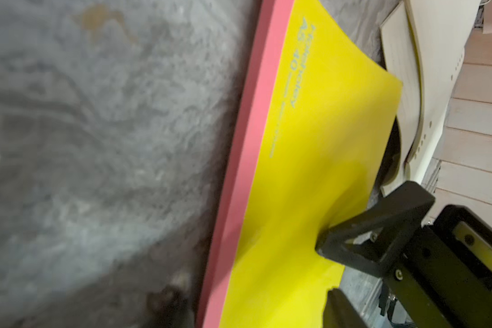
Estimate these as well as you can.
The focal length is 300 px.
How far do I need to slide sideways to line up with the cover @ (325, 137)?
Right by 1.2in.
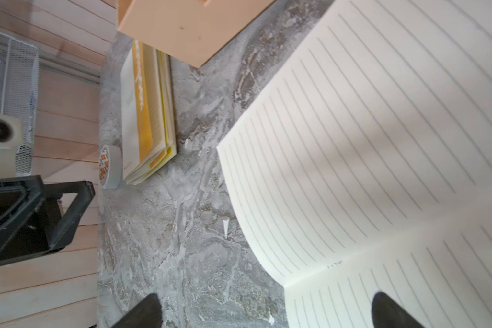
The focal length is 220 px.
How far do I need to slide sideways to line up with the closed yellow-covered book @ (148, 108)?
Left by 6.9in.
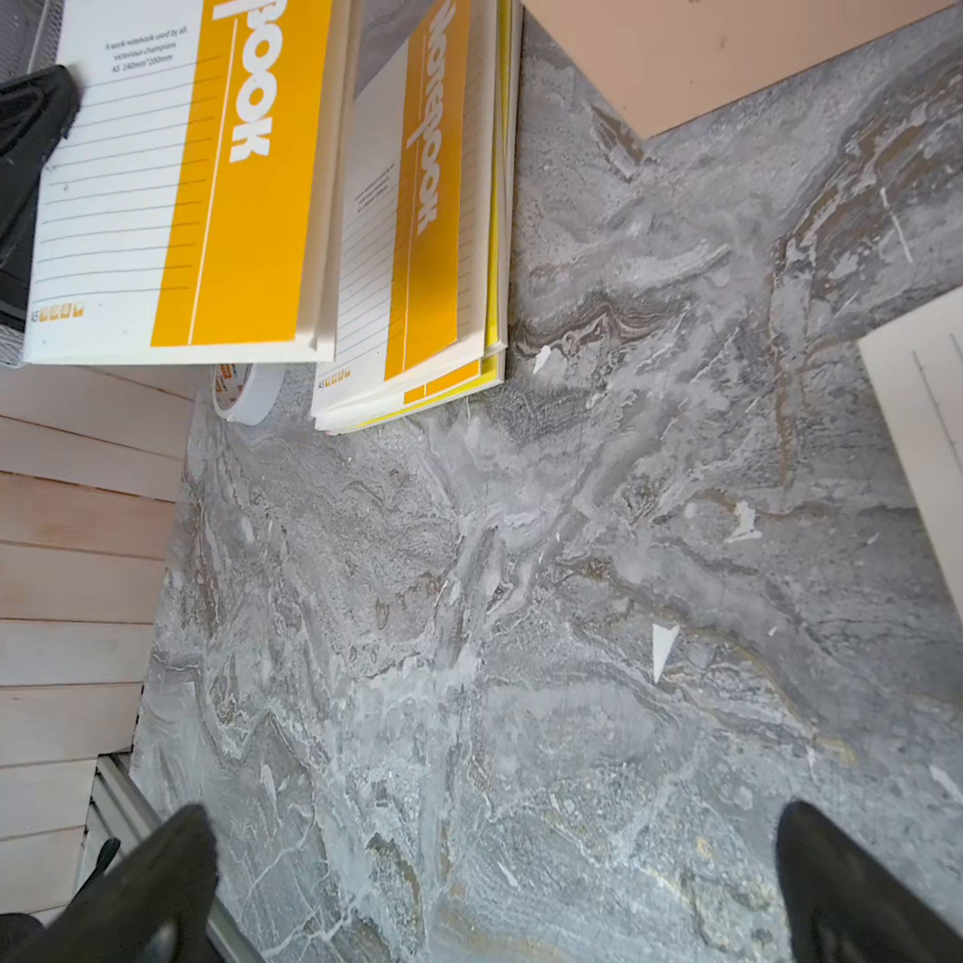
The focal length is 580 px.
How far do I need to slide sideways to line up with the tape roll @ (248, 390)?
Left by 8.0in.
